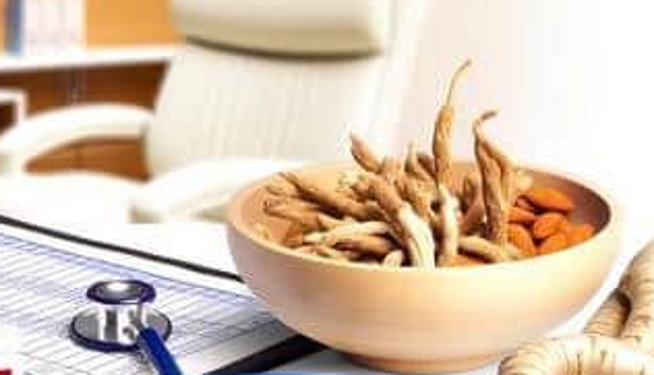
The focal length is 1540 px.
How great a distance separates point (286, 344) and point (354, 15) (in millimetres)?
1973

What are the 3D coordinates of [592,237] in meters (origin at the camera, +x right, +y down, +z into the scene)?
(0.19, 0.04, 1.12)

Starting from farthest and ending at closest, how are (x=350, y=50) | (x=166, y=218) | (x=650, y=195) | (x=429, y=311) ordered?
(x=650, y=195)
(x=350, y=50)
(x=166, y=218)
(x=429, y=311)

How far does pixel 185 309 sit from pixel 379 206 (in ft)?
0.77

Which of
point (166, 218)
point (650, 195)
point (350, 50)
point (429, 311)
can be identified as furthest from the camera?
point (650, 195)

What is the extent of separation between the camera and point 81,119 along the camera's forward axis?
11.5 feet

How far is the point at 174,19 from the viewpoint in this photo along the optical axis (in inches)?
138

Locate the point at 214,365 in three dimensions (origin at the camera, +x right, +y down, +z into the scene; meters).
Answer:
(-0.08, 0.13, 1.13)

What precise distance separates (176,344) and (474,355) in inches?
9.1

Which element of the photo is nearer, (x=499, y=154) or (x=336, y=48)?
(x=499, y=154)

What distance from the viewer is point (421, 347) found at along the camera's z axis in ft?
3.52

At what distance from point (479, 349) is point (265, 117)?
221 centimetres

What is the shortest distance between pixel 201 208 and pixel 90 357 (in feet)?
5.20

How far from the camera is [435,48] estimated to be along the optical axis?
4.63m

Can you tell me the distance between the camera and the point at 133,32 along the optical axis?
519 cm

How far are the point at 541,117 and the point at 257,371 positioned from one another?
3.32 m

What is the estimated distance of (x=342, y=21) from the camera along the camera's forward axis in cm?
311

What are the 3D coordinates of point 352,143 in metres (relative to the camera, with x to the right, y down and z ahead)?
(0.02, -0.03, 1.17)

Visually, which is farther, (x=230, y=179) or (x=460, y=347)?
(x=230, y=179)

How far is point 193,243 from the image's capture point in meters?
1.54

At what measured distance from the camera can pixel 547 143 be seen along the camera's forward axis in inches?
171

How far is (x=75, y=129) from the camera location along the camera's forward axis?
3.49 metres

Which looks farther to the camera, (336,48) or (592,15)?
(592,15)
